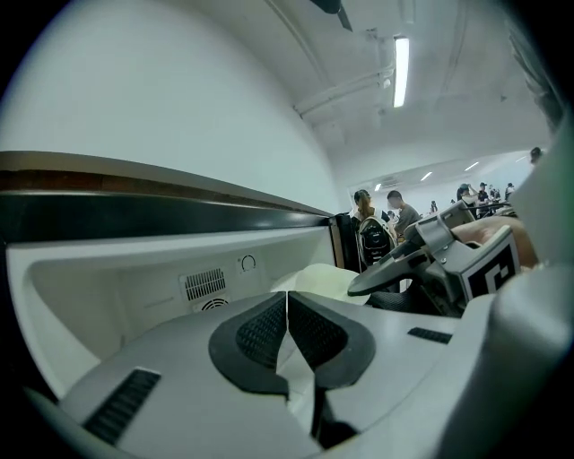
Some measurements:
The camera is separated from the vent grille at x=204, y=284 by 9.4 in.
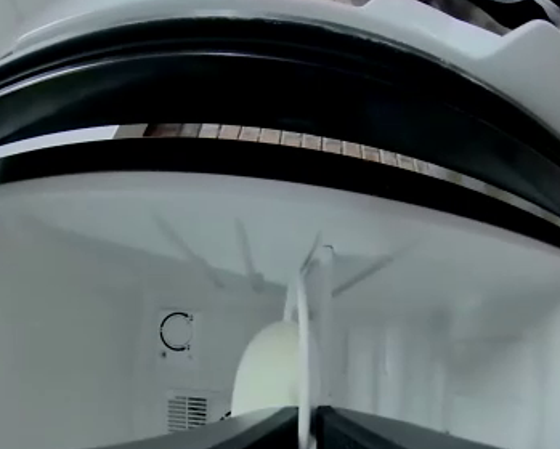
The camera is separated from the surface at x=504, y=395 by 5.9 in.
